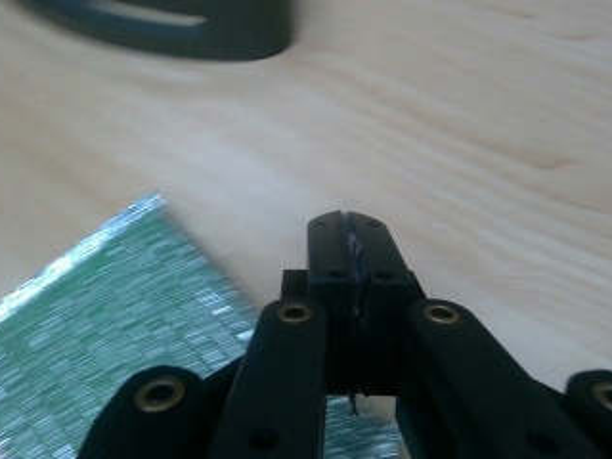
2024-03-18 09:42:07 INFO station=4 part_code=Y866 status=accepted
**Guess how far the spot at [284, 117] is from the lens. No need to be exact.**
Roughly 8 inches.

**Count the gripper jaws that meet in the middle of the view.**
Two jaws.

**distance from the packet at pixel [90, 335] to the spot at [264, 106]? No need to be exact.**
Straight line: 5 inches.

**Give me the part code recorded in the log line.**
The part code recorded is Y866.

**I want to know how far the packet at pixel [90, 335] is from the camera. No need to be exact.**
About 6 inches.

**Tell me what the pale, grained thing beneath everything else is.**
It is a light surface that looks like wood, probably a tabletop.

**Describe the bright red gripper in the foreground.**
The gripper in the foreground is black, not bright red, and has brass-coloured rings at its joints.

